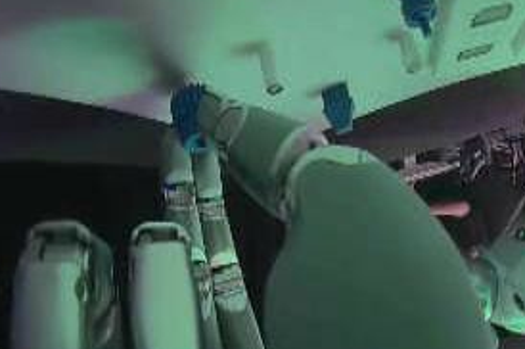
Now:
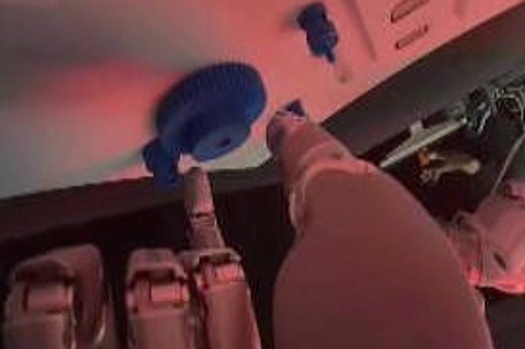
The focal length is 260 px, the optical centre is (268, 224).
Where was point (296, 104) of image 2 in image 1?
[340, 87]
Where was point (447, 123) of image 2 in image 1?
[440, 163]
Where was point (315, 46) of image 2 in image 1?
[410, 15]
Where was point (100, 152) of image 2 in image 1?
[127, 59]
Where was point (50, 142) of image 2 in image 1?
[71, 14]
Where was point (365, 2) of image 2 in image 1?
out of view
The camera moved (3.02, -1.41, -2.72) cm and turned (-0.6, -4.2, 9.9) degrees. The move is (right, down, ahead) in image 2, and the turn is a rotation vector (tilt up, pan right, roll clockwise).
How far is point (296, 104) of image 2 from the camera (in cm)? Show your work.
Same point in image 1: (340, 87)
Lens distortion: too large to triangulate
Depth ≈ 18.4 cm
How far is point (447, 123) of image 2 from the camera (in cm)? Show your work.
Same point in image 1: (440, 163)
Lens distortion: too large to triangulate
Depth ≈ 119.8 cm
